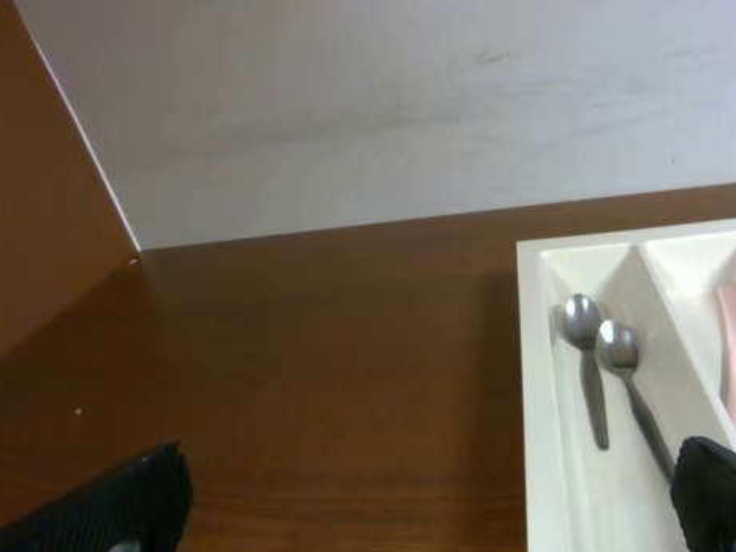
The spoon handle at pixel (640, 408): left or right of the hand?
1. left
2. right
2
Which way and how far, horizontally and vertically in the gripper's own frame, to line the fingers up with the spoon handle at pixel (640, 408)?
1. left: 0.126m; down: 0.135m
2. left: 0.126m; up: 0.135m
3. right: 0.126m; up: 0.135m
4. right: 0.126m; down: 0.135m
4
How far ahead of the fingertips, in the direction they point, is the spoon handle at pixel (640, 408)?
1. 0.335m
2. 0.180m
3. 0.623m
2
